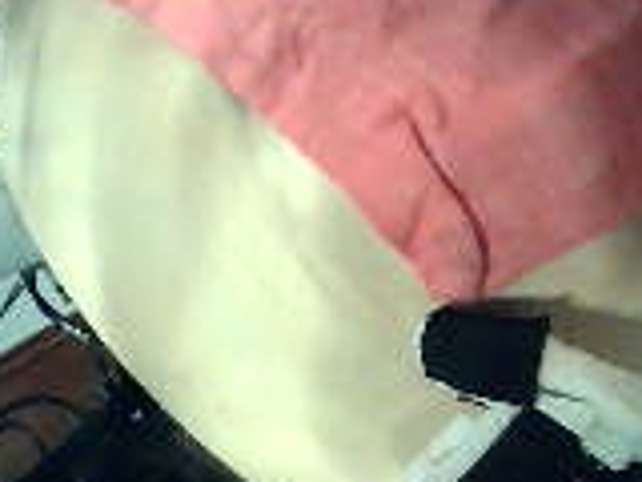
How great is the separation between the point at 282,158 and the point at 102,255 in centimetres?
11.7

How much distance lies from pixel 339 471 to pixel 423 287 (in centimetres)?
8.7

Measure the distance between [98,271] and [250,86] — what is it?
0.13 metres

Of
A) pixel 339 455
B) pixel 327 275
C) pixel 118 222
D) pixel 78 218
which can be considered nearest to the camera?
pixel 327 275

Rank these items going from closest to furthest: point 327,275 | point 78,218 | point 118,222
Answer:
point 327,275 → point 118,222 → point 78,218

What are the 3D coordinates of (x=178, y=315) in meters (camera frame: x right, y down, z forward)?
(-0.056, 0.028, 0.110)

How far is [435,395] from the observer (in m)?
0.07

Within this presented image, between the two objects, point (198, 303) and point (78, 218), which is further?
point (78, 218)

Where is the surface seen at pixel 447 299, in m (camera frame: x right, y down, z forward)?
(0.027, 0.012, 0.060)

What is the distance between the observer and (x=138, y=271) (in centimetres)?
11.6

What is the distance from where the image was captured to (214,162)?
0.262ft

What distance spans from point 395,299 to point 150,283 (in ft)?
0.32

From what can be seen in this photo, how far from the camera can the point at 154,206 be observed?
98 millimetres

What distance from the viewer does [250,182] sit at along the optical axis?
7.6 centimetres

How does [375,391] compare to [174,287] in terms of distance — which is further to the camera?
[174,287]

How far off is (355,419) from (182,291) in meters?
0.07

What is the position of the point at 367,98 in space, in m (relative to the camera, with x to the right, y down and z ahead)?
(0.009, -0.028, 0.057)

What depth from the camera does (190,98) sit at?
0.257 ft

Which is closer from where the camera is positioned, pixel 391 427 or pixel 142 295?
pixel 391 427

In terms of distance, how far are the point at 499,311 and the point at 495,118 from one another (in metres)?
0.04

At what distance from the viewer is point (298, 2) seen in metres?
0.06

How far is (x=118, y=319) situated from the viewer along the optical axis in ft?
0.47

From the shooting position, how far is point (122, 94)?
0.09m
